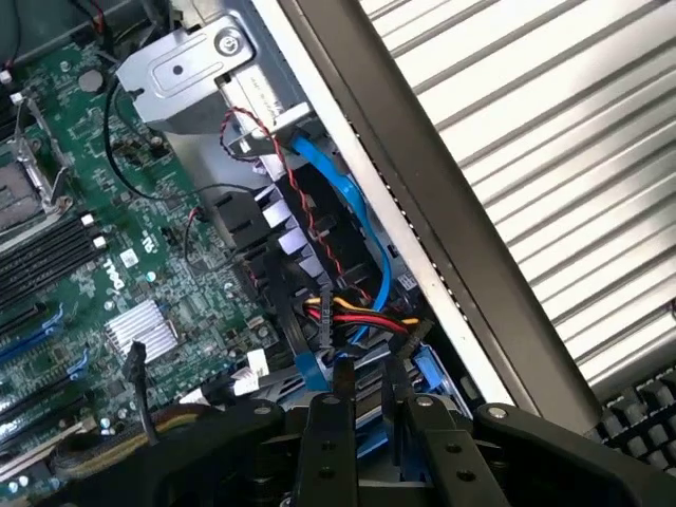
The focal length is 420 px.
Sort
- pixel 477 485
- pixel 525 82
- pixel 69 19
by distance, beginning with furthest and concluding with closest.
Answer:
pixel 525 82, pixel 69 19, pixel 477 485

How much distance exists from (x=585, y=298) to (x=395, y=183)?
276mm

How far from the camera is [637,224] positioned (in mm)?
379

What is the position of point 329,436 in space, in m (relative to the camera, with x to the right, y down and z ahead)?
(-0.002, 0.039, 0.089)

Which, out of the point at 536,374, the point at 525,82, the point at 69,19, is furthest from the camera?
the point at 525,82

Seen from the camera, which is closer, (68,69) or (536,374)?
(536,374)

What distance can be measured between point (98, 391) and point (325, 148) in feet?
0.918

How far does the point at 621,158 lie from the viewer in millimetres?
382

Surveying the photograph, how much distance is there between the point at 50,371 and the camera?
340 millimetres

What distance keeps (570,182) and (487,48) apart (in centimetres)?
14.7

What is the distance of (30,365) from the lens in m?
0.340

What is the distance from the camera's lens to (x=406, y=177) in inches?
7.69

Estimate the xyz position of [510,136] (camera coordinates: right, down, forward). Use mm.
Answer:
(160, -112, 383)

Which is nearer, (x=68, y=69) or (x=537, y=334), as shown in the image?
(x=537, y=334)

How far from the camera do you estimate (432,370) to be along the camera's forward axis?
0.201 metres

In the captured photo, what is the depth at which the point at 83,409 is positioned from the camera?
0.338 metres

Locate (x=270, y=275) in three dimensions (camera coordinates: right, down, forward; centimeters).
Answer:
(-3.2, 0.8, 19.8)

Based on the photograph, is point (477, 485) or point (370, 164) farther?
point (370, 164)

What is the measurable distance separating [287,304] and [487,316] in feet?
0.301

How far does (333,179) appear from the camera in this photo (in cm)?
20.6

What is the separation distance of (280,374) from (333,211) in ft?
0.374

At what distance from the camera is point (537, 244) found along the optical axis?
0.378 meters

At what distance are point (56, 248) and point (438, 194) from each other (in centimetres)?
31.6
